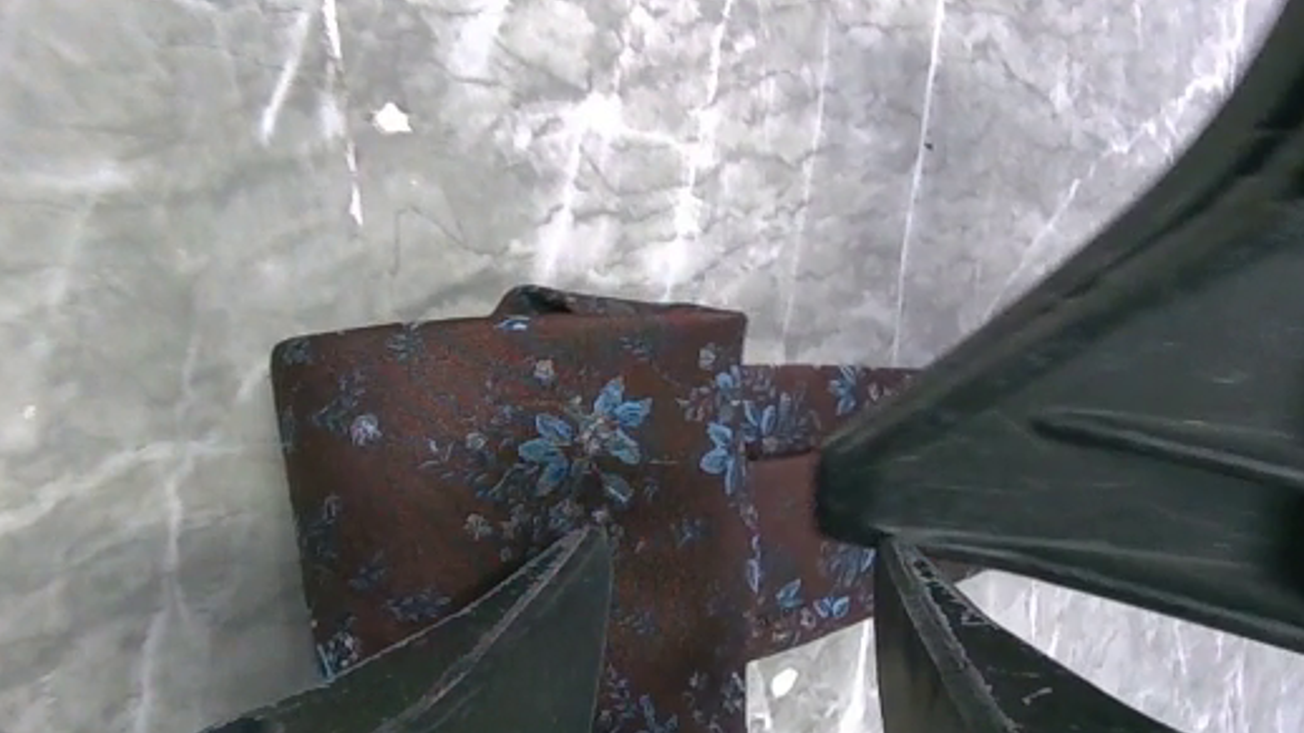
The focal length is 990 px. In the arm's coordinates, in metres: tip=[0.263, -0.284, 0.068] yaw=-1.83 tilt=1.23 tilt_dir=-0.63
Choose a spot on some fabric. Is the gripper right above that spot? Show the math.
Fabric: pixel (459, 442)
Spot straight below the gripper: (687, 562)
Error right in the image ≈ -0.036 m
Error up in the image ≈ 0.014 m
Image right, in the arm's axes = (cos(yaw), sin(yaw)) = (cos(-1.83), sin(-1.83)) = (-0.256, -0.967)
Image up, in the arm's axes = (-sin(yaw), cos(yaw)) = (0.967, -0.256)
Move = error right × image right + error up × image up = -0.036 × (-0.256, -0.967) + 0.014 × (0.967, -0.256) = (0.023, 0.031) m
Target = tip + move = (0.263, -0.284) + (0.023, 0.031) = (0.286, -0.253) m
Length of the move = √(0.023² + 0.031²) = 0.039 m
Lined up (within 0.02 m)? 0.039 ≥ 0.02, so no
